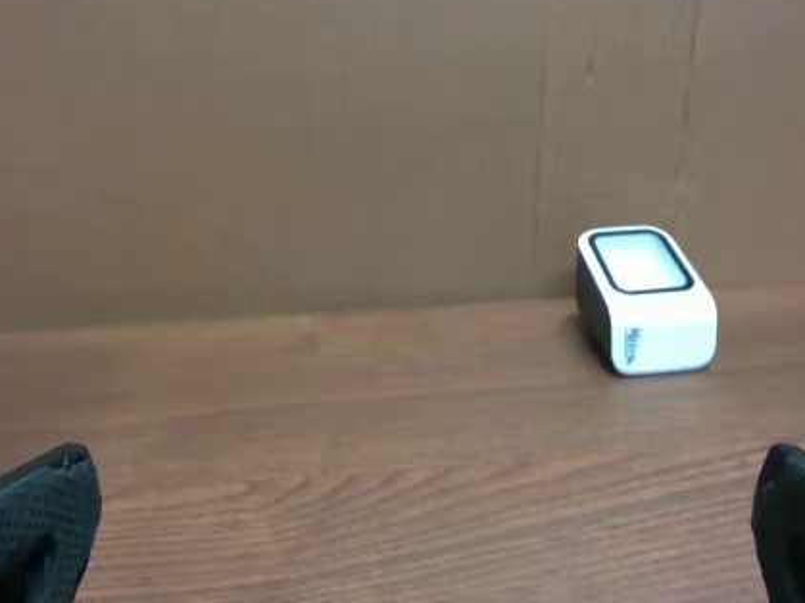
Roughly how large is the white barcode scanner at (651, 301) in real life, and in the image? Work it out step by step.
Real size ≈ 11.3 cm
Edges: (577, 301), (713, 301)
Size in the image = 713 - 577 = 136 px
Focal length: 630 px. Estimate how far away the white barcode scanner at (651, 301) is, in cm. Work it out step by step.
Depth = focal length × real size / size in the image = 630 × 11.3 / 136 = 52.3 cm
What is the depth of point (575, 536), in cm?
35.4
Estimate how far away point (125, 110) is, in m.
0.576
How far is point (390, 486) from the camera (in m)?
0.399
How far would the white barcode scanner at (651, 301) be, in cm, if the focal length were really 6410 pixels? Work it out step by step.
Depth = focal length × real size / size in the image = 6410 × 11.3 / 136 = 532.6 cm
